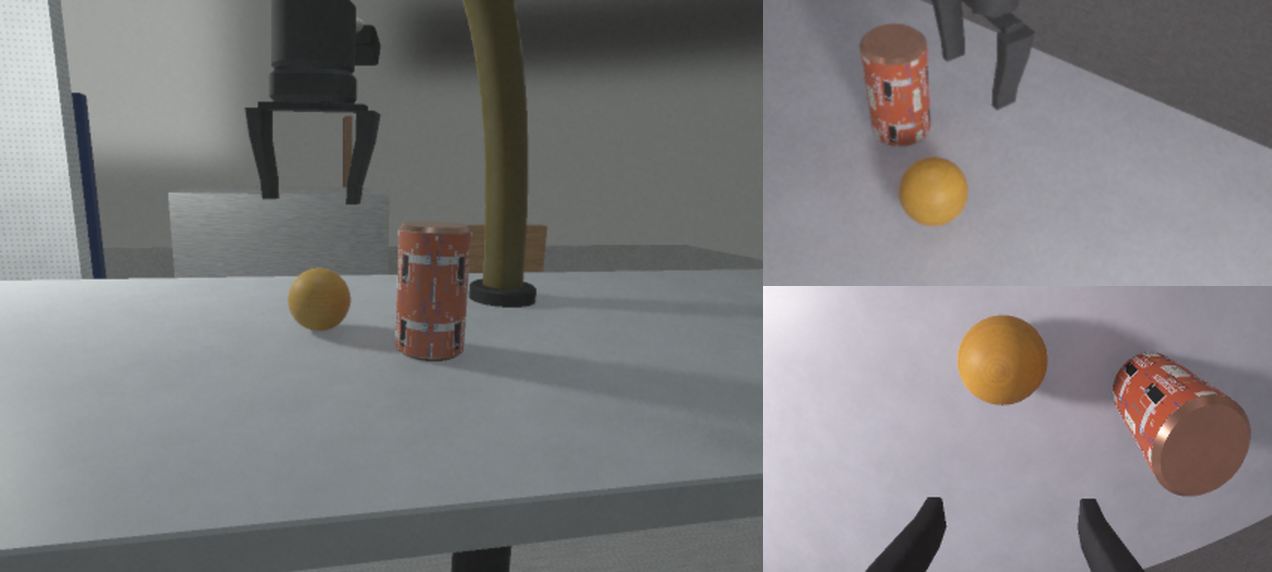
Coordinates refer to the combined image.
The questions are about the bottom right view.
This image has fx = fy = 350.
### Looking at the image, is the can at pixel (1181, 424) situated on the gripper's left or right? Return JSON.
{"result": "right"}

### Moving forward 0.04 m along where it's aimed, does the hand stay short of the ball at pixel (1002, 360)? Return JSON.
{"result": true}

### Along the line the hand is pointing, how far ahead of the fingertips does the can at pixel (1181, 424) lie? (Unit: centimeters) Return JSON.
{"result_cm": 1.6}

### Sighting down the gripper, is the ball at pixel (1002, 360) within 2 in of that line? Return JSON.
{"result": false}

